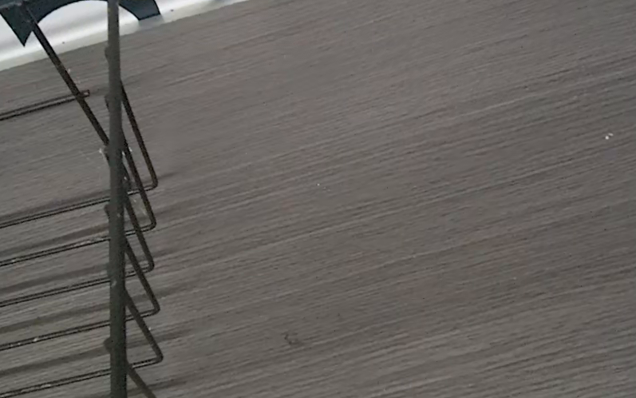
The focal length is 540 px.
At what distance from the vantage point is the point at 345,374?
0.915 feet

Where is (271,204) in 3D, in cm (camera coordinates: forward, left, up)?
(33.9, 3.0, -0.5)

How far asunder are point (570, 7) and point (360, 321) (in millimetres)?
251

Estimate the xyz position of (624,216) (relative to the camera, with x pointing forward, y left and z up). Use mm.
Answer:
(299, -169, -11)

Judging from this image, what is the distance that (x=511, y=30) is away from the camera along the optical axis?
376 millimetres

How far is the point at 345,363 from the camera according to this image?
0.281 meters

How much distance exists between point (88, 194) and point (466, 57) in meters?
0.270

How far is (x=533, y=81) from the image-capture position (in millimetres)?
353

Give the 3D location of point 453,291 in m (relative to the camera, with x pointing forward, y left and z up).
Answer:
(0.293, -0.074, -0.049)

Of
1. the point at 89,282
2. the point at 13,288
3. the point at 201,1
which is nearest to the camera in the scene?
the point at 89,282

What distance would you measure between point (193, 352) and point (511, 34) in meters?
0.284

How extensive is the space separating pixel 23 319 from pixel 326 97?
235 millimetres

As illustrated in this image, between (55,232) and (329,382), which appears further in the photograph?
(55,232)

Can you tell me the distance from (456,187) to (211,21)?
230 millimetres

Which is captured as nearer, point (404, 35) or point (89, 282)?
point (89, 282)

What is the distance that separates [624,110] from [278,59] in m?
0.229

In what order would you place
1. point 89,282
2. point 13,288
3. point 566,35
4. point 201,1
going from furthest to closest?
point 201,1
point 566,35
point 13,288
point 89,282

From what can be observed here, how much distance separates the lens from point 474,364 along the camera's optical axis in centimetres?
27.2

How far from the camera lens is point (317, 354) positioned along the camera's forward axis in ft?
0.940

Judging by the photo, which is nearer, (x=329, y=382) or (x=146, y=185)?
(x=329, y=382)

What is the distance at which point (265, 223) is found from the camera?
0.332m

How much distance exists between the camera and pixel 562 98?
343 mm

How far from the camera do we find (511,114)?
344 millimetres
